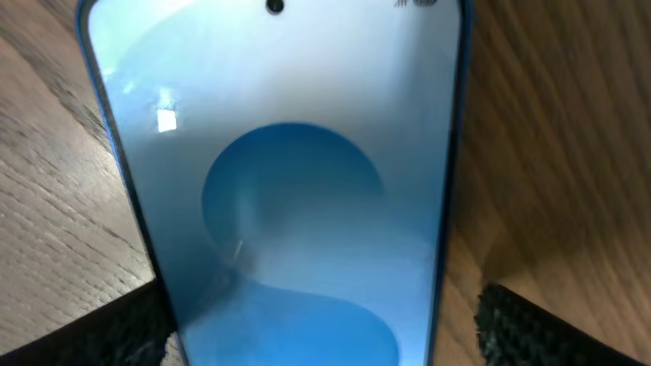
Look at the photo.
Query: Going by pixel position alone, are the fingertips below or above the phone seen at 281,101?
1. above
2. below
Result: 2. below
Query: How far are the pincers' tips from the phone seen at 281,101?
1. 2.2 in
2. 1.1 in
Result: 1. 2.2 in
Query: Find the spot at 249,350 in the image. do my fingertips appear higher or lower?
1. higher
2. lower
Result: 1. higher
